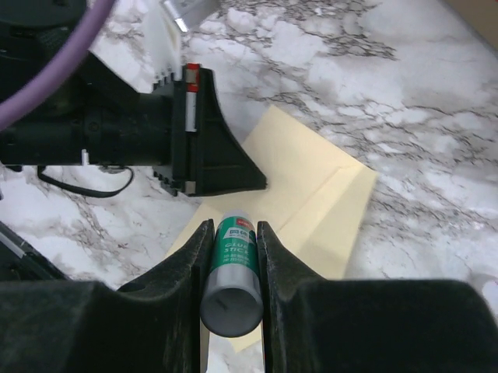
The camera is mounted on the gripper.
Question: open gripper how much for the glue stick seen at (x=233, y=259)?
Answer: 2 cm

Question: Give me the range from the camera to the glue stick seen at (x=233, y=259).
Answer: 11 cm

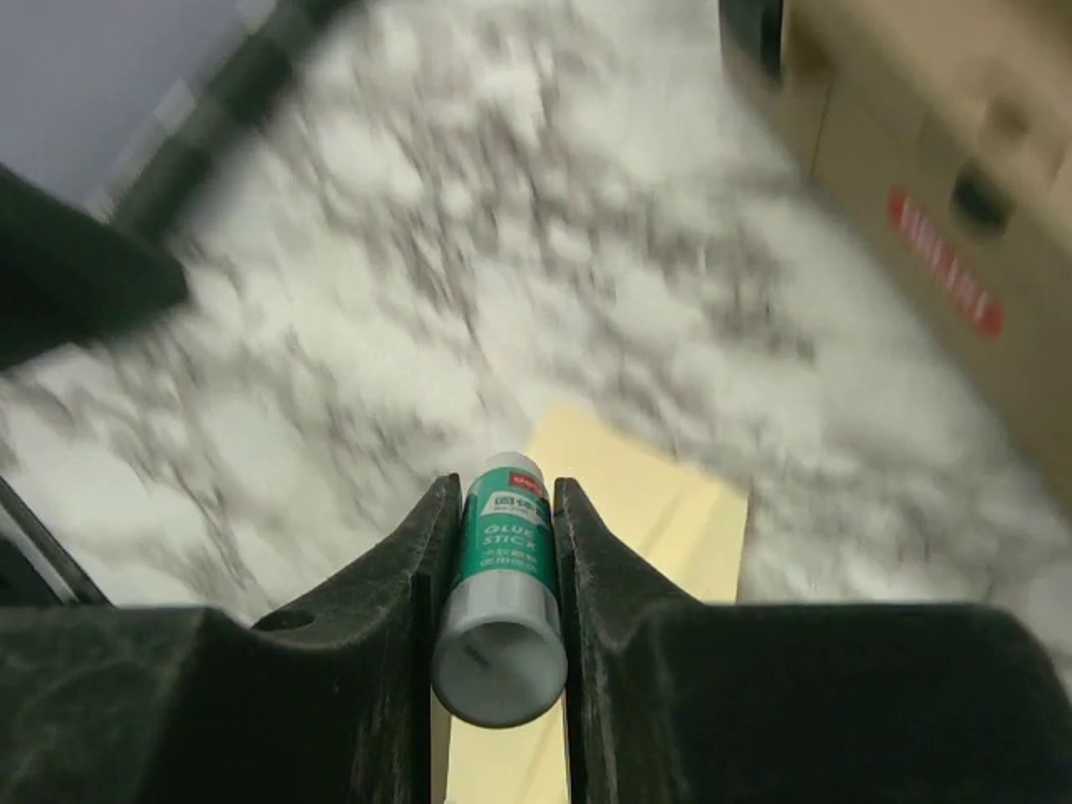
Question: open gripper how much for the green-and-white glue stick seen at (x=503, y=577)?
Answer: 2 cm

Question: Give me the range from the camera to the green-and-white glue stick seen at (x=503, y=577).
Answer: 10 cm

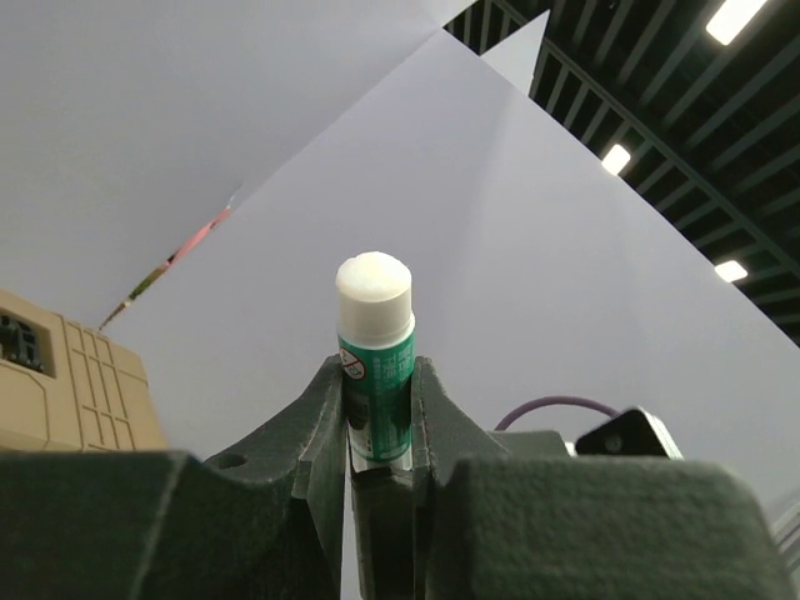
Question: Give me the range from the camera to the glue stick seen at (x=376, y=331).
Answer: 12 cm

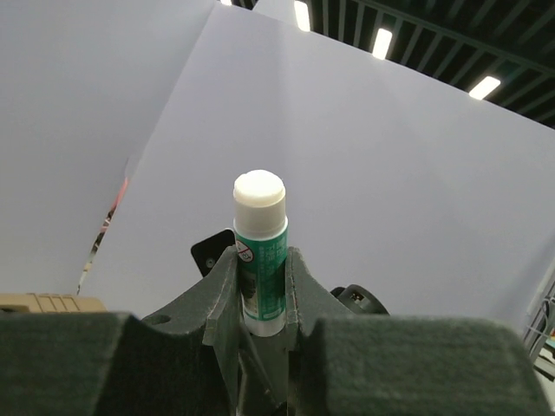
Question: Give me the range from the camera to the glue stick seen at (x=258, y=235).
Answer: 12 cm

